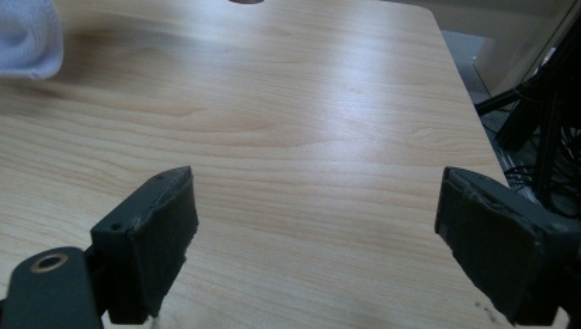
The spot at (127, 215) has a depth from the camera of 6.7 cm.
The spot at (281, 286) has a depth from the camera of 12.5 cm.
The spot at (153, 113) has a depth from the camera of 20.3 cm.
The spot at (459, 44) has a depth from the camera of 180.2 cm.
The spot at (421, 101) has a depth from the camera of 24.3 cm.
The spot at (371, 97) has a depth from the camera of 24.2 cm.
